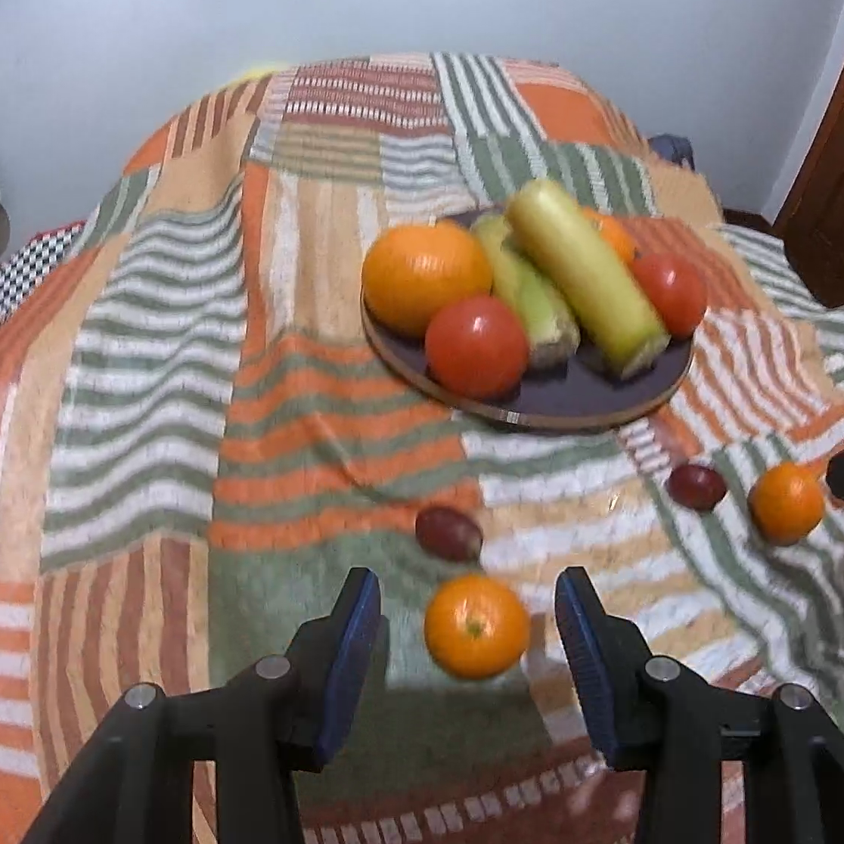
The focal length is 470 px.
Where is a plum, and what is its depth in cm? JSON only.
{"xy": [448, 532], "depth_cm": 16.4}
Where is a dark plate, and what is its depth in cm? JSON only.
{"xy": [568, 409], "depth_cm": 21.0}
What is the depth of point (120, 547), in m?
0.149
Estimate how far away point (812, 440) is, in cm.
22.0
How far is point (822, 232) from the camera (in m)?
1.393
